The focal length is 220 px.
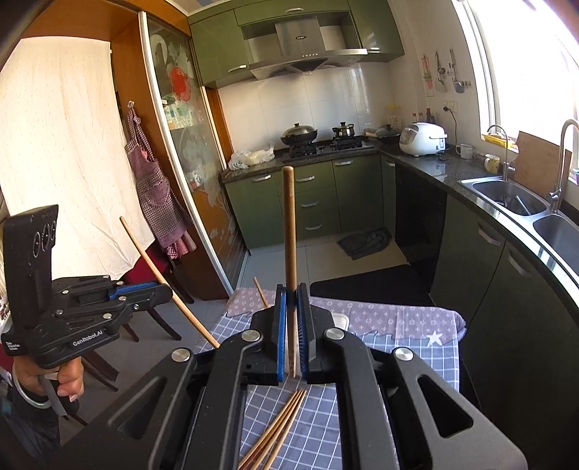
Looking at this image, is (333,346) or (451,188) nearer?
(333,346)

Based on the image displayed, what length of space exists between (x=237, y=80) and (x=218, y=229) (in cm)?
139.1

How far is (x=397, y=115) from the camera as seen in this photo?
5.801ft

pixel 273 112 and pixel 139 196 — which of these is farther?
pixel 273 112

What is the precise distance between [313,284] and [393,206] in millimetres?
856

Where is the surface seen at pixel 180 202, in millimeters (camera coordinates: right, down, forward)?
(-649, -220, 1229)

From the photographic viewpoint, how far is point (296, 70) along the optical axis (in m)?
1.55

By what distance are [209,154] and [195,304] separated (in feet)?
3.98

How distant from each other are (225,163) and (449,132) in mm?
1890

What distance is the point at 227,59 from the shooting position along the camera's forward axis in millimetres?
1314

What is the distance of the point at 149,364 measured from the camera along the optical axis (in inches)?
47.21

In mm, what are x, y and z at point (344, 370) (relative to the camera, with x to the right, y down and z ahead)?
(19, 43, 62)

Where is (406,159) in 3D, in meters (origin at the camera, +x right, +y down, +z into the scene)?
(0.743, -0.498, 1.194)

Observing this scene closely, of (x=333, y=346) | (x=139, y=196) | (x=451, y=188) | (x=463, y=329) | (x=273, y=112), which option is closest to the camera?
(x=333, y=346)

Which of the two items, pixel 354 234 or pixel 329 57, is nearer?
pixel 329 57

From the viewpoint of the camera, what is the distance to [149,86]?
31.90 inches

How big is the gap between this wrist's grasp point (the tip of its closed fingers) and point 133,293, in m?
0.13

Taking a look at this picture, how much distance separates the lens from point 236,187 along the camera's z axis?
173.9 cm

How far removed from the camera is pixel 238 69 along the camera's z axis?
136.6cm

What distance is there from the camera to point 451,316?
1.270ft

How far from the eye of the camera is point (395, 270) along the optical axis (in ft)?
4.93

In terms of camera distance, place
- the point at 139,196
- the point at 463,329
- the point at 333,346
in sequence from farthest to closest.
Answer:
the point at 139,196
the point at 463,329
the point at 333,346

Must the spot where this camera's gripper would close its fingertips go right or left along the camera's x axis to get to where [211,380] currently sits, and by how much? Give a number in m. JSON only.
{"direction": "left", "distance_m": 0.025}

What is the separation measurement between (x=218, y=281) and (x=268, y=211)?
0.71 metres

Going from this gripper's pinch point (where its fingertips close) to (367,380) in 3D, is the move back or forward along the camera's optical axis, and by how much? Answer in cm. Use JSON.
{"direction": "back", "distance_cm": 7.3}

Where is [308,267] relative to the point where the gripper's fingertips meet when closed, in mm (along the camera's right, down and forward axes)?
(171, 197, 1676)

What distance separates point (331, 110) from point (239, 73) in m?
0.93
